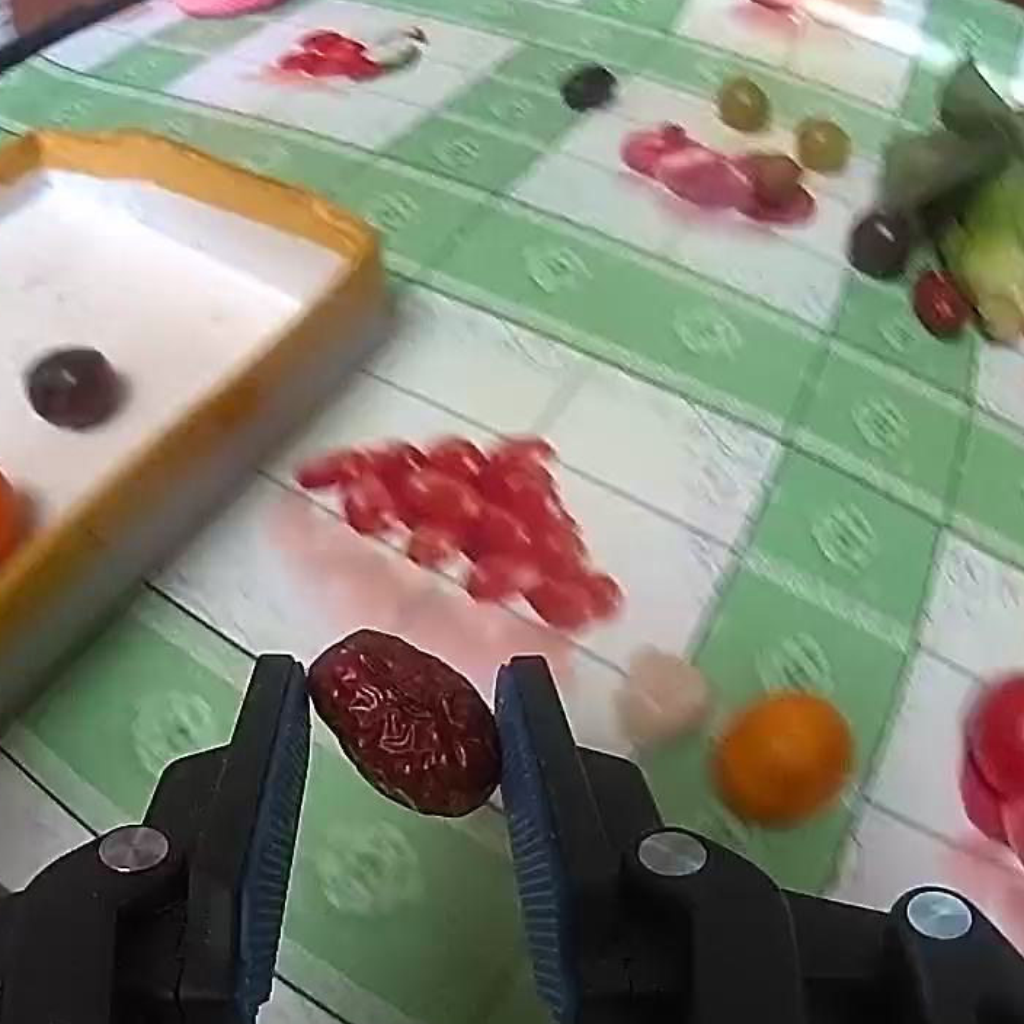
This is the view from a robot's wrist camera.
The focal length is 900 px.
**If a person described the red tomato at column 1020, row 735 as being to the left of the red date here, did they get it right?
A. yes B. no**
B

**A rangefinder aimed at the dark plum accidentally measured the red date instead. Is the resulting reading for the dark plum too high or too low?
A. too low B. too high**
A

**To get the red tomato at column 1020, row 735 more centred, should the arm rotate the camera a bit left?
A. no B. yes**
A

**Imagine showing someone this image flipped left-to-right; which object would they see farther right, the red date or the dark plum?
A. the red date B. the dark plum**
A

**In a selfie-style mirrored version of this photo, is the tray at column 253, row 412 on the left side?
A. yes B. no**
B

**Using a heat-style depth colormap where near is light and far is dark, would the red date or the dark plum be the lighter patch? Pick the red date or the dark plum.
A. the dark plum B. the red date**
B

